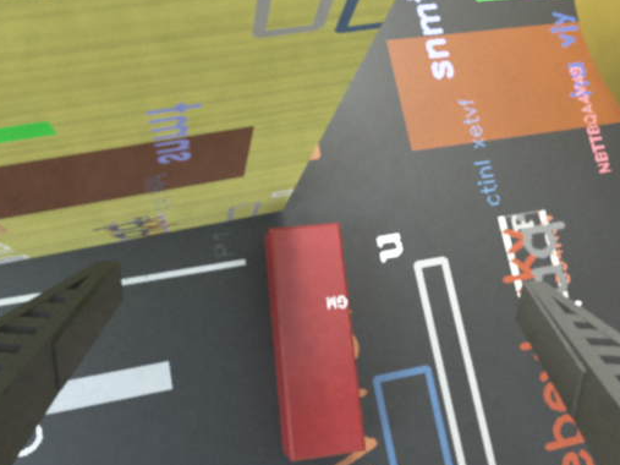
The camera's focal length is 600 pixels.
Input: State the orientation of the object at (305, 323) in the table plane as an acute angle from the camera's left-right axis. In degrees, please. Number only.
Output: 84
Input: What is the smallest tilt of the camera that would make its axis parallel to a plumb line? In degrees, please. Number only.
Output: 14
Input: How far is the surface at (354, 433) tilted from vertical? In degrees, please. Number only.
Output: 90
